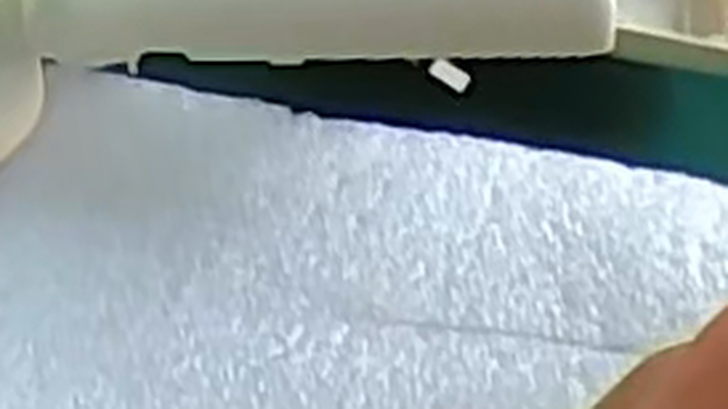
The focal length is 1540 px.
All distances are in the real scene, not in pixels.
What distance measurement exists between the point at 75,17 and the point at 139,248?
0.04 metres

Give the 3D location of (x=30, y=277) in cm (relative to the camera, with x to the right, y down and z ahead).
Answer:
(-6.0, 1.3, 27.4)

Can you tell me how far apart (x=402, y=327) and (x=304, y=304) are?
0.02 m

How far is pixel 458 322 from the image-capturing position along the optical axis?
0.28 metres

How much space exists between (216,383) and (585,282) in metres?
0.07

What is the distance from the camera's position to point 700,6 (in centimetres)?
36.1

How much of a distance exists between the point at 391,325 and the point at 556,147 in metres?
0.06

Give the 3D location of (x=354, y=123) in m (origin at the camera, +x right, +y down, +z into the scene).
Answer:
(-0.002, -0.017, 0.316)

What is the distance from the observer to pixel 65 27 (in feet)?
0.90

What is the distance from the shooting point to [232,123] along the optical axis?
1.026 ft

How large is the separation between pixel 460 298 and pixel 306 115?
0.191 feet

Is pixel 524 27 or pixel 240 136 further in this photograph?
pixel 240 136

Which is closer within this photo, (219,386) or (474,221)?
(219,386)

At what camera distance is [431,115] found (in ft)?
1.03

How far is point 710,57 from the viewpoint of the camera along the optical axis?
332 millimetres

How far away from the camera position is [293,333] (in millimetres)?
273

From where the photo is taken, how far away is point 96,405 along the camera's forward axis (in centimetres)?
25.3

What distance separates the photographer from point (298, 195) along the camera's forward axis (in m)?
0.30

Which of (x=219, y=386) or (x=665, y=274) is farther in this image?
(x=665, y=274)

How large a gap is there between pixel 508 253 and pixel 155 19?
3.11 inches

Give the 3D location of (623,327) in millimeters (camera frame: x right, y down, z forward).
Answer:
(47, 22, 282)
